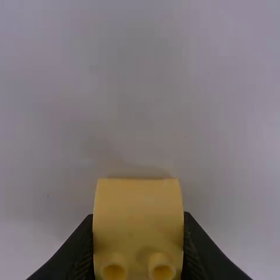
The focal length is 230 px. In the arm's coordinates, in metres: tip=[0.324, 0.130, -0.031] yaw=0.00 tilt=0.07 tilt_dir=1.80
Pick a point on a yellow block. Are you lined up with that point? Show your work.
Yellow block: pixel (138, 210)
Where the gripper would land: (137, 226)
Error right in the image ≈ 0.001 m
Error up in the image ≈ 0.016 m
Image right, in the arm's axes = (cos(yaw), sin(yaw)) = (cos(0.00), sin(0.00)) = (1.000, 0.000)
Image up, in the arm's axes = (-sin(yaw), cos(yaw)) = (0.000, 1.000)
Move = error right · image right + error up · image up = 0.001 · (1.000, 0.000) + 0.016 · (0.000, 1.000) = (0.001, 0.016) m
Target = tip + move = (0.324, 0.130) + (0.001, 0.016) = (0.325, 0.146) m
Length of the move = √(0.001² + 0.016²) = 0.016 m
Lined up (within 0.02 m)? 0.016 < 0.02, so yes
